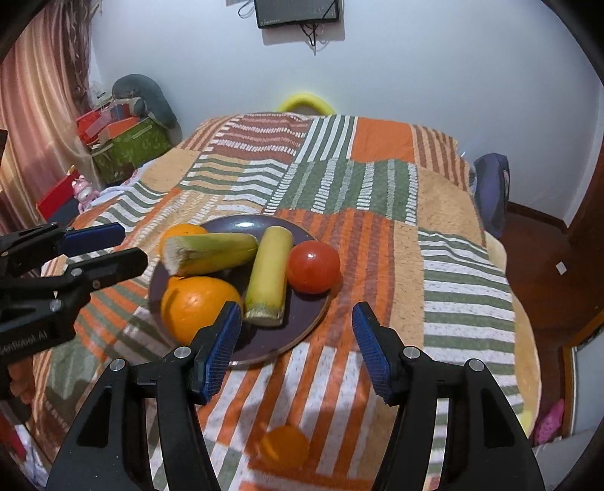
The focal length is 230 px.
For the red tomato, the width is 47 millimetres.
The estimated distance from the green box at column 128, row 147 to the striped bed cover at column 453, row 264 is 1614 millimetres.
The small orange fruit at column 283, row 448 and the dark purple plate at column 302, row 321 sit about 108 millimetres from each other.
